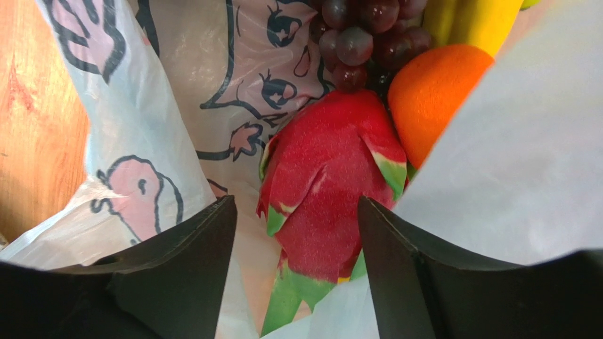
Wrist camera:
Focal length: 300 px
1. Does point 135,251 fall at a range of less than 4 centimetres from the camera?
No.
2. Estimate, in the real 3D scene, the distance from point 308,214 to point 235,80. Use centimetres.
9.5 centimetres.
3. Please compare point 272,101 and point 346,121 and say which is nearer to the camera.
Point 346,121.
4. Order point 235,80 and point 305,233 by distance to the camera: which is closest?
Point 305,233.
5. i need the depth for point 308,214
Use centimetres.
15.9 centimetres.
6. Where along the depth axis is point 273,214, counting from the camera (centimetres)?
16.0 centimetres.
